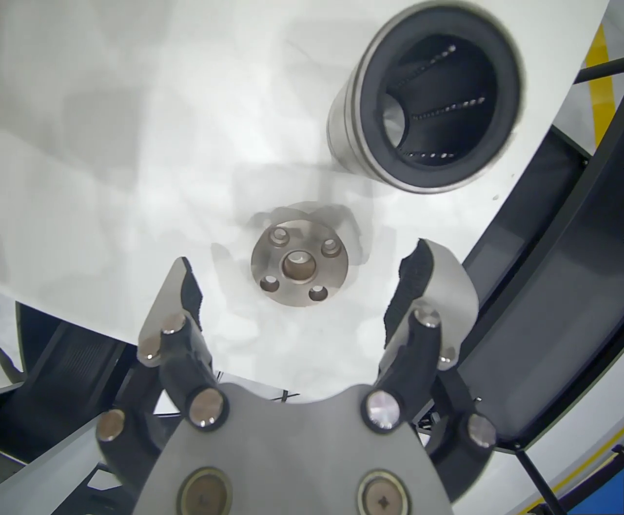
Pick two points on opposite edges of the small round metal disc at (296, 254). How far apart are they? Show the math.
Actual size ≈ 5.1 cm
Opposite edges: (288, 220), (310, 306)
Size in pixels = √((310 - 288)² + (306 - 220)²) = 89 px
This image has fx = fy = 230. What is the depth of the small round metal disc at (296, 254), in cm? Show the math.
Depth = focal length · actual size / size in pixels = 230 · 5.1 / 89 = 13.2 cm
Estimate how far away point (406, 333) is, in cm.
7.5
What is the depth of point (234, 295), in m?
0.170
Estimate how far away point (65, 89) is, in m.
0.120
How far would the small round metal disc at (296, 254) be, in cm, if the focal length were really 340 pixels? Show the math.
Depth = focal length · actual size / size in pixels = 340 · 5.1 / 89 = 19.5 cm
